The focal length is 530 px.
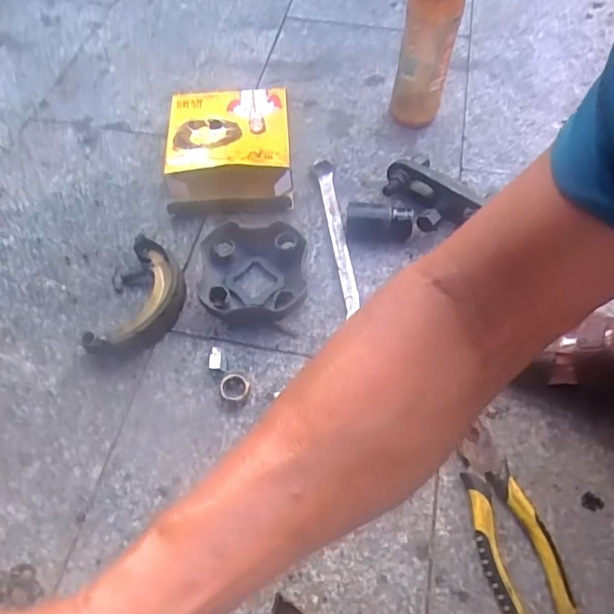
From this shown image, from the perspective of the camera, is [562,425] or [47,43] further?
[47,43]

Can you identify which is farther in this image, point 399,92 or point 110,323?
point 399,92

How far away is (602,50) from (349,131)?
0.43 m

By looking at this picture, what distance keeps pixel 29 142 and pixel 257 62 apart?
33.7 centimetres

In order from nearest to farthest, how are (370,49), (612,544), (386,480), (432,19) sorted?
(386,480) < (612,544) < (432,19) < (370,49)

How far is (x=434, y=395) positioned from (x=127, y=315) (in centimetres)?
42.6

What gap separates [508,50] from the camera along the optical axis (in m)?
0.78

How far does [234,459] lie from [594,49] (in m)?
0.85

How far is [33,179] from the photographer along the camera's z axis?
67.8 centimetres

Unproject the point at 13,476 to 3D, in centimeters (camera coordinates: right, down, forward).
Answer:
(-27.0, 15.6, 48.4)

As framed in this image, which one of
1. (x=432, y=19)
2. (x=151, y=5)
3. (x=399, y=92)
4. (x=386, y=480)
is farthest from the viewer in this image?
(x=151, y=5)

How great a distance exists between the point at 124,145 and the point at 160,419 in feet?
1.29

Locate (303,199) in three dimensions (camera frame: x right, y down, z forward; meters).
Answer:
(-0.004, -0.135, 0.660)

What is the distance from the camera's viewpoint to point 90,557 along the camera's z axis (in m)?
0.45

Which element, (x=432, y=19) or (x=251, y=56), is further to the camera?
(x=251, y=56)

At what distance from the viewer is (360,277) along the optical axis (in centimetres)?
59.4

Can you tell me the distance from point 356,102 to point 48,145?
0.42 m

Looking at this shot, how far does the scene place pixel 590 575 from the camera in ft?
1.45

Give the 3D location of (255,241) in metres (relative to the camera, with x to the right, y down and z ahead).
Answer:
(-0.060, -0.075, 0.604)

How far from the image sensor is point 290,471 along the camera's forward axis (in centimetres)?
21.6

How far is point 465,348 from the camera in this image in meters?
0.23

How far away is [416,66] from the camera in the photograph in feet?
2.04

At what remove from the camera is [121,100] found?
2.420 ft
